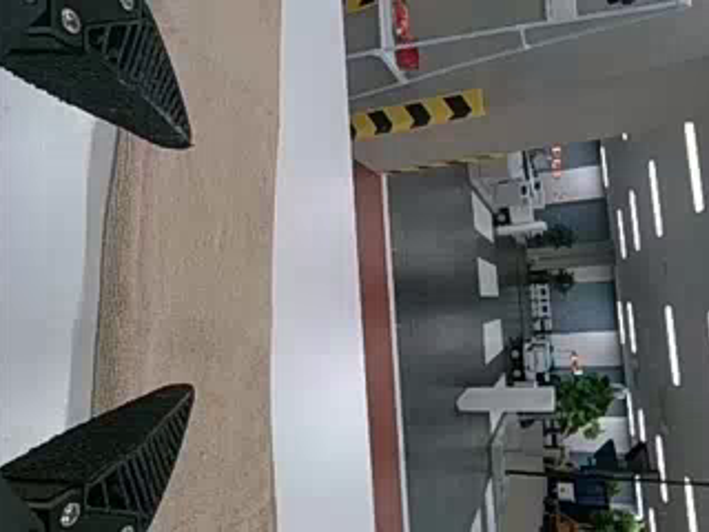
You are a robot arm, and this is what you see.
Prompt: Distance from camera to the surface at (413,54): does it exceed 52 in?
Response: Yes.

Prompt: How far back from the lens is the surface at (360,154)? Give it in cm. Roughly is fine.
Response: 264 cm.

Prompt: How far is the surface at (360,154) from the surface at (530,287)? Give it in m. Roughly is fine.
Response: 8.29 m.

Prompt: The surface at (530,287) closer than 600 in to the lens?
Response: Yes.

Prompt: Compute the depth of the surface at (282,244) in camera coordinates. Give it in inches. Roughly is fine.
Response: 19 in.

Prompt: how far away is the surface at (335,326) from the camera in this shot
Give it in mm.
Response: 556 mm.

